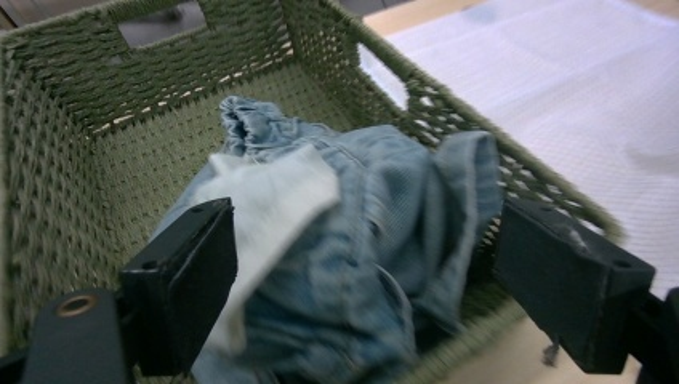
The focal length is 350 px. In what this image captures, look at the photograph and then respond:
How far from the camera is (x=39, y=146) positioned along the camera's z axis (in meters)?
0.261

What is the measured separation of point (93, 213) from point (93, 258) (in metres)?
0.051

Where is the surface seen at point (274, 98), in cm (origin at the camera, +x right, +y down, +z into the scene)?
(-7.0, -10.1, 37.4)

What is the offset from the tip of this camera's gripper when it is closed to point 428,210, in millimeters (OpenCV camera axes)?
(41, 3, 87)

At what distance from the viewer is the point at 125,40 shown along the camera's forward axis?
33.6cm

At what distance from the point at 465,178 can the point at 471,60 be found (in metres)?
0.242

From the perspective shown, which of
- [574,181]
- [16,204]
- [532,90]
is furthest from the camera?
[532,90]

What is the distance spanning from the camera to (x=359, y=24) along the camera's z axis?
0.951ft

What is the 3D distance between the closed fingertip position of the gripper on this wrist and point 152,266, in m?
0.066

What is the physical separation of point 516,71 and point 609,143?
0.116m

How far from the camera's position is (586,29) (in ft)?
1.294

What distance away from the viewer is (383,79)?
1.227 ft

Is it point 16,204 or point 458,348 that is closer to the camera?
point 458,348

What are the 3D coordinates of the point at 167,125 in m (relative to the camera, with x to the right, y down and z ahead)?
(-0.181, -0.070, 0.363)

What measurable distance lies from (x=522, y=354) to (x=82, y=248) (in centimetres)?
31.6

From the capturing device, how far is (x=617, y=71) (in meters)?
0.358

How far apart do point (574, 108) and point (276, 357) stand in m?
0.346

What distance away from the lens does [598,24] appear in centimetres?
39.7

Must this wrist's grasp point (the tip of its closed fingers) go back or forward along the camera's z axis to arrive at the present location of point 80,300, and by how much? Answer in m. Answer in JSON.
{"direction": "back", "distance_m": 0.052}

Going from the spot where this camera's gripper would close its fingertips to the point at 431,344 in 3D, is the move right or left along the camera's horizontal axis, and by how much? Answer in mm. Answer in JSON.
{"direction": "right", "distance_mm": 49}

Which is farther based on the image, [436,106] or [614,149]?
[614,149]

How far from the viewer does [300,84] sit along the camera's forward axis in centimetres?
38.5

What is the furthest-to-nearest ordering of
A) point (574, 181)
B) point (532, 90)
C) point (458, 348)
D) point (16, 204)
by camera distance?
point (532, 90) > point (574, 181) > point (16, 204) > point (458, 348)

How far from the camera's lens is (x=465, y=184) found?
196 millimetres

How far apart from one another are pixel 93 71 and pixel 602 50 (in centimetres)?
53.0

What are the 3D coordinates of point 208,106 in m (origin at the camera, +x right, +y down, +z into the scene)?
(-0.141, -0.093, 0.373)

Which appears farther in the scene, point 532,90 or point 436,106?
point 532,90
